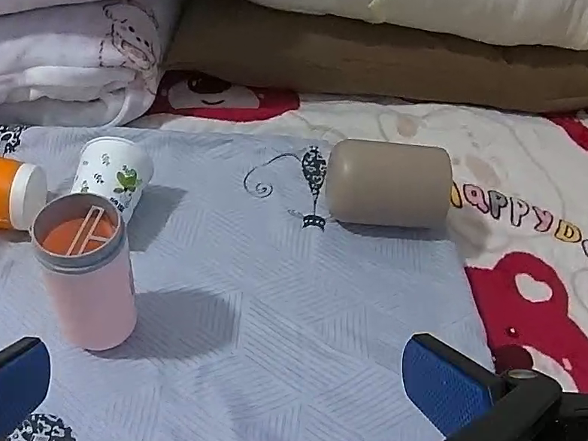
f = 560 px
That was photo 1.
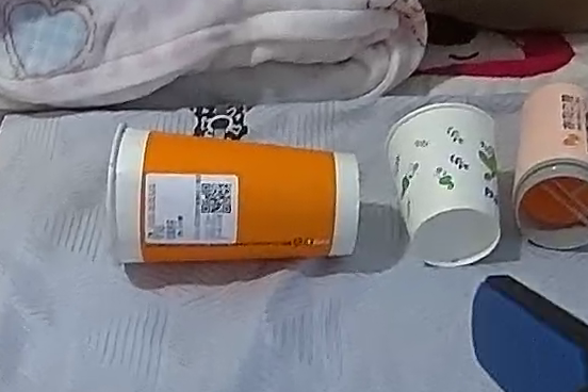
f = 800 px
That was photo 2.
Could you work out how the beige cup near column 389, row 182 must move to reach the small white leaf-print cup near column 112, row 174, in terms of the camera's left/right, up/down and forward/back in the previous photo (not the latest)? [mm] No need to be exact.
237 to the left, 7 up, 5 forward
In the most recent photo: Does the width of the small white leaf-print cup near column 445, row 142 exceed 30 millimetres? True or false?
true
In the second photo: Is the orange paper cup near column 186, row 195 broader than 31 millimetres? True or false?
true
